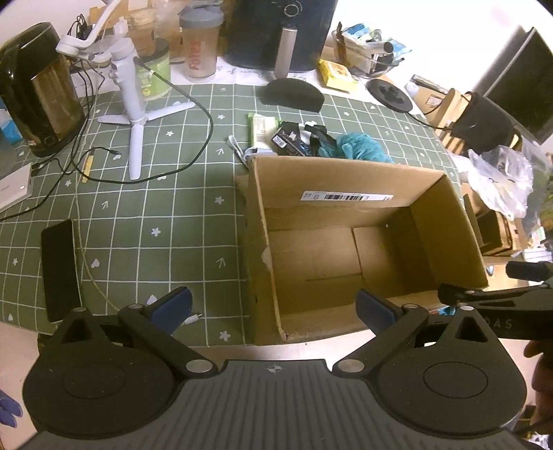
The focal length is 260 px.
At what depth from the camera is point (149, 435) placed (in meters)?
0.033

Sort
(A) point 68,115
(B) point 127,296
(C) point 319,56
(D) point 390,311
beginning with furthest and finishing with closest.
(C) point 319,56 → (A) point 68,115 → (B) point 127,296 → (D) point 390,311

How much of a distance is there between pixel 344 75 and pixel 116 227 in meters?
0.624

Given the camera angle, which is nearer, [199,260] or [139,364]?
[139,364]

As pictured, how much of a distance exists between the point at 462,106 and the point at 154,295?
921 millimetres

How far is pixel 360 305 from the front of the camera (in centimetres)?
13.0

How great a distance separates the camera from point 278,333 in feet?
0.551

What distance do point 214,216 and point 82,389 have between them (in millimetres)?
346

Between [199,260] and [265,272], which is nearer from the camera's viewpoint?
[265,272]

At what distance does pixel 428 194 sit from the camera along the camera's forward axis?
12.35 inches

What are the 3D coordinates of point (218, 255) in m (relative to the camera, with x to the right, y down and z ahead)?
(-0.077, 0.035, 0.354)

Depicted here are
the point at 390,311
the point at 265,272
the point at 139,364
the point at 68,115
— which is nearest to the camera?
the point at 139,364

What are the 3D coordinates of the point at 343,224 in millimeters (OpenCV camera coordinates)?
(108, -10, 392)

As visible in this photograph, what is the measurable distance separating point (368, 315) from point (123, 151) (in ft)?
1.519

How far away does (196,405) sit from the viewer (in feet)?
0.145

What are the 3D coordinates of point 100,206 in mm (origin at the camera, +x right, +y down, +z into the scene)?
(-280, -39, 345)

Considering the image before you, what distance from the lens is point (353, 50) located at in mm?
544

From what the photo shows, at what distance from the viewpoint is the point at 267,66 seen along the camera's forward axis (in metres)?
0.553

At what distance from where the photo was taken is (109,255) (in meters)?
0.320

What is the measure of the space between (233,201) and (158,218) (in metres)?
0.118

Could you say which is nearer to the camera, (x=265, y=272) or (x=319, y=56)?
(x=265, y=272)

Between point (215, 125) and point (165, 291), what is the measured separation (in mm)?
313

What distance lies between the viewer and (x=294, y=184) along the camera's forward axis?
26.9 cm
